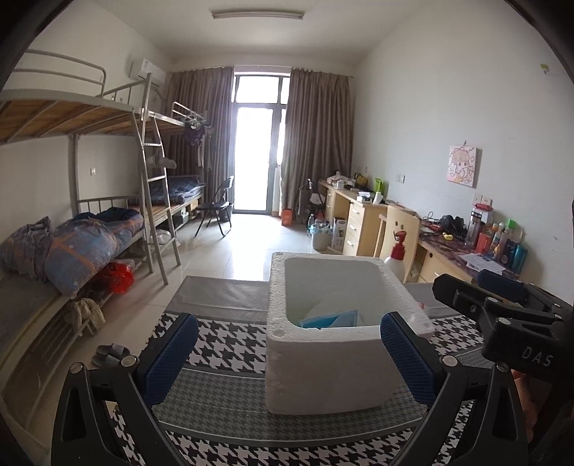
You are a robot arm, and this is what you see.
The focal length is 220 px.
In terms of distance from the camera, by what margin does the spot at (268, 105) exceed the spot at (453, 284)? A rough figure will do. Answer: Around 3.1 m
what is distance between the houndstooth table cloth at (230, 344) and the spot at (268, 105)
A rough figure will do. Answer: Around 3.9 m
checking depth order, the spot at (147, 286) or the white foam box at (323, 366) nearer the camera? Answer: The white foam box at (323, 366)
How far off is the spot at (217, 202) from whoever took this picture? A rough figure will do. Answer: Around 3.0 m
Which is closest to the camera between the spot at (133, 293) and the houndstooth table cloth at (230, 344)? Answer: The houndstooth table cloth at (230, 344)
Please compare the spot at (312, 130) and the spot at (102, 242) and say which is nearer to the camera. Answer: The spot at (102, 242)
